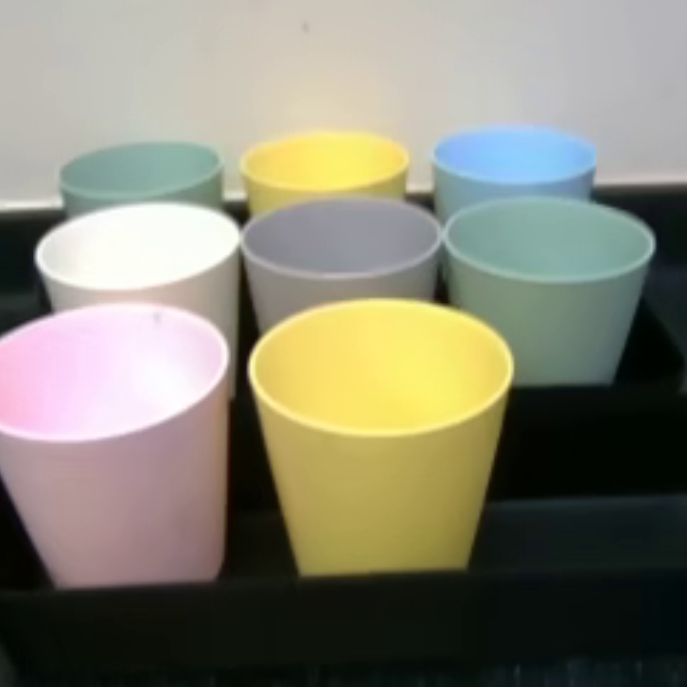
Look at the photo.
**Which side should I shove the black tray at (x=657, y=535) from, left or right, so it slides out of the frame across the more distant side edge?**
Right

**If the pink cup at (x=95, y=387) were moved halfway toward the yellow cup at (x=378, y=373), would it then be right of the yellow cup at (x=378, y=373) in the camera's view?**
No

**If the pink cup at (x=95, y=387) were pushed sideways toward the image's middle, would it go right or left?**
Right

